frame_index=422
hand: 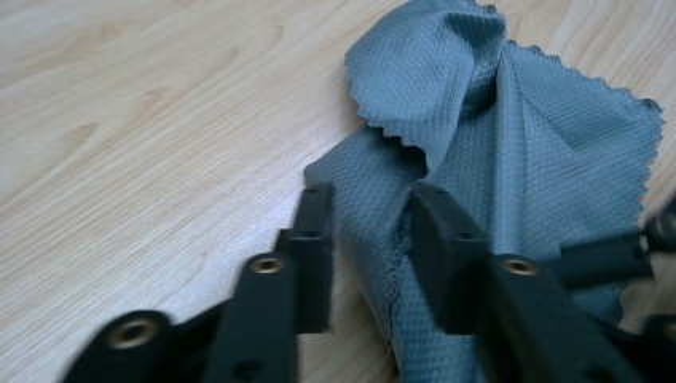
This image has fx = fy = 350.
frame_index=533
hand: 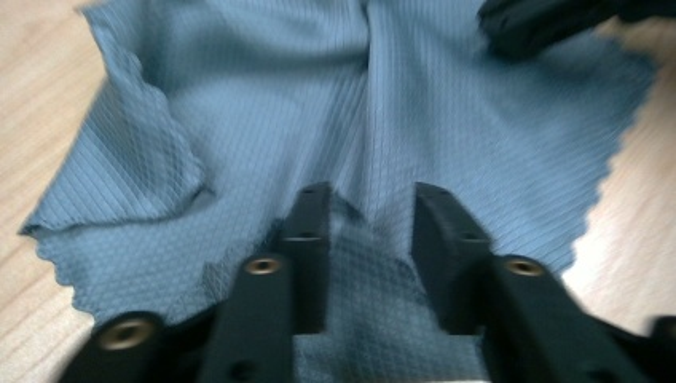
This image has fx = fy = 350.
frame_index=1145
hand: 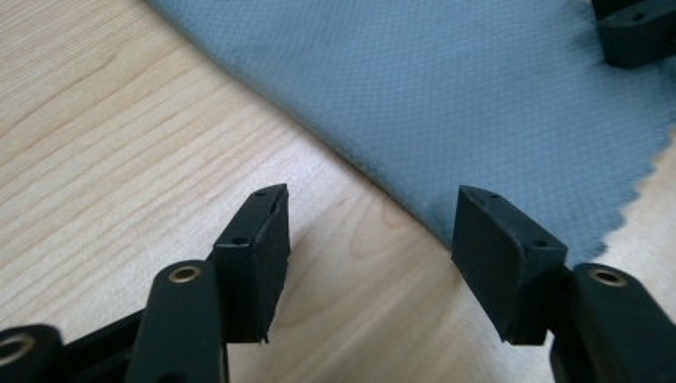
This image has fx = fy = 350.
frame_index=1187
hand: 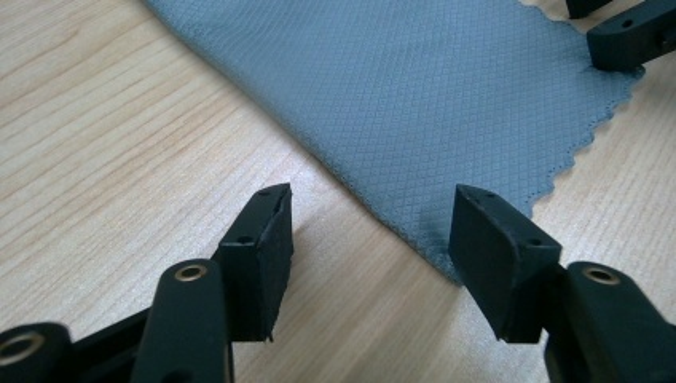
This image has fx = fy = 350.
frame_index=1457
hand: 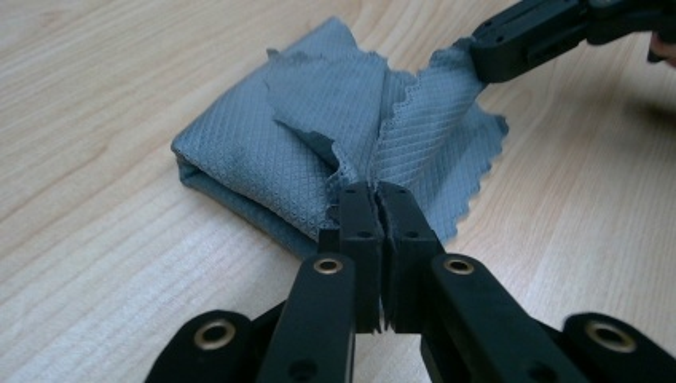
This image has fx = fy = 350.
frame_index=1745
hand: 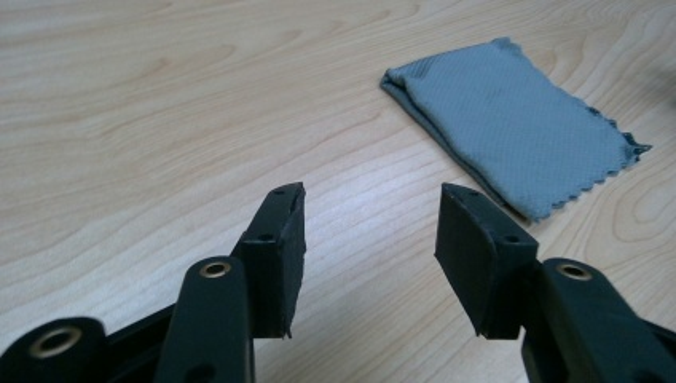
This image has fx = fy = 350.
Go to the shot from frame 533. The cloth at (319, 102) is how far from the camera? approximately 5.7 inches
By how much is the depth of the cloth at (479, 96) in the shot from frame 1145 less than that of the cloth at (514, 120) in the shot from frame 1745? 4.0 inches
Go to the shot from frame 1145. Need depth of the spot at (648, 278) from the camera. approximately 4.2 inches
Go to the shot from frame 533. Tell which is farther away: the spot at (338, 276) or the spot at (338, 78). the spot at (338, 78)
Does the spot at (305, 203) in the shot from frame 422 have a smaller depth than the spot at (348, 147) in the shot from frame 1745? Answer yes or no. yes
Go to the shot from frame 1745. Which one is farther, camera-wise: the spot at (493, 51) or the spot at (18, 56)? the spot at (493, 51)
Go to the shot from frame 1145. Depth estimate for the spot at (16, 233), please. approximately 4.6 inches
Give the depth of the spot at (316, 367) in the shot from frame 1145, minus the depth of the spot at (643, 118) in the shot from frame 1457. -4.4 inches
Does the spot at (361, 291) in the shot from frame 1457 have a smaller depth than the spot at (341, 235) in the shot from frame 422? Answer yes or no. yes
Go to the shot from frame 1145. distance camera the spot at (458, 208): approximately 3.5 inches
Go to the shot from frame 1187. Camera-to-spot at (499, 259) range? approximately 2.8 inches
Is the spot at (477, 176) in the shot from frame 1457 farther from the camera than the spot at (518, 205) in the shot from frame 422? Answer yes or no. yes
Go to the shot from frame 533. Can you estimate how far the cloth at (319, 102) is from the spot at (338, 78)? approximately 0.6 inches
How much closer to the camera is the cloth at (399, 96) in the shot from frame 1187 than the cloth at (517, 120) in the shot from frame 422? 1.0 inches
